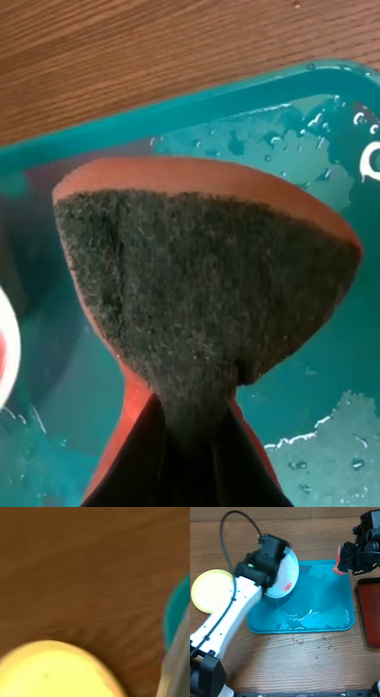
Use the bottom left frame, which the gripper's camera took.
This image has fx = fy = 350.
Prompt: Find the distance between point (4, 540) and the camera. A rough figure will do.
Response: 0.44m.

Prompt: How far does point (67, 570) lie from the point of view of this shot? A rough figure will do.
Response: 0.38m.

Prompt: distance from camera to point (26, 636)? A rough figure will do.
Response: 0.39m.

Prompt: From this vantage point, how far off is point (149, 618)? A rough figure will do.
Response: 0.31m.

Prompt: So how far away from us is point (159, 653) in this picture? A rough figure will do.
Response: 0.30m.

